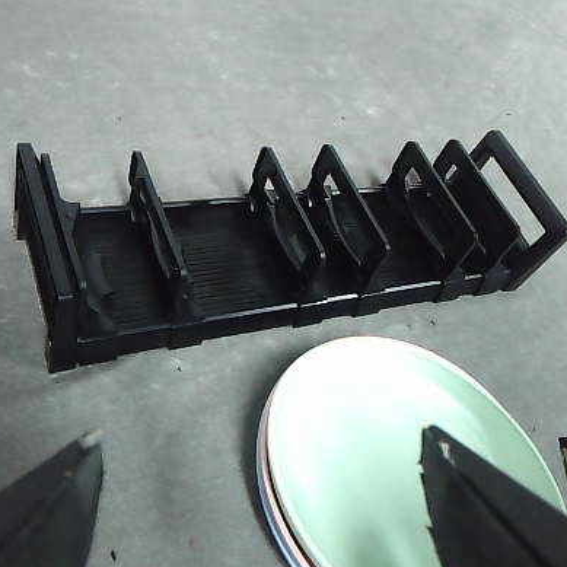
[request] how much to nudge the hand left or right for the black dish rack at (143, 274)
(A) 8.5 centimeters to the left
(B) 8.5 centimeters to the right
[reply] (A) 8.5 centimeters to the left
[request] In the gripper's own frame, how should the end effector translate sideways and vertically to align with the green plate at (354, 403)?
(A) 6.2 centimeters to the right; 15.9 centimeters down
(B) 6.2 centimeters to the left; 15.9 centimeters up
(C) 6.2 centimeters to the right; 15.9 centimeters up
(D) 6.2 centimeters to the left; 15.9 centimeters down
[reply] (A) 6.2 centimeters to the right; 15.9 centimeters down
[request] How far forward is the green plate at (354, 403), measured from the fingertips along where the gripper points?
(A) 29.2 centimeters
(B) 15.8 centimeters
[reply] (A) 29.2 centimeters
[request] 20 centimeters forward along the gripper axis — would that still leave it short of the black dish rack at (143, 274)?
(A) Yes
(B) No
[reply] (A) Yes
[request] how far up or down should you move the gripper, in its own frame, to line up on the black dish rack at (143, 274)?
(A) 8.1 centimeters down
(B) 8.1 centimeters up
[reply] (A) 8.1 centimeters down
